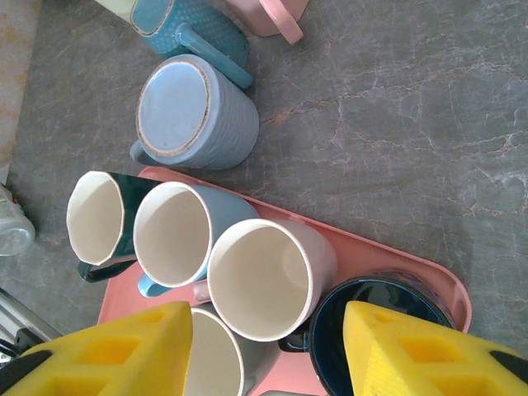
Input: If the white mug located at (272, 268) is pushed straight away from the blue mug located at (175, 26), which way does the white mug located at (272, 268) slide in the image, left or right?
Output: right
Input: From the camera's viewpoint, would 'go right of the white mug located at (272, 268)' be a good hint for finding the blue mug located at (175, 26)?
Output: no
Input: If I pad the canvas so the pink tray located at (361, 256) ends up centred, which side needs the extra padding, right or left?
Output: right
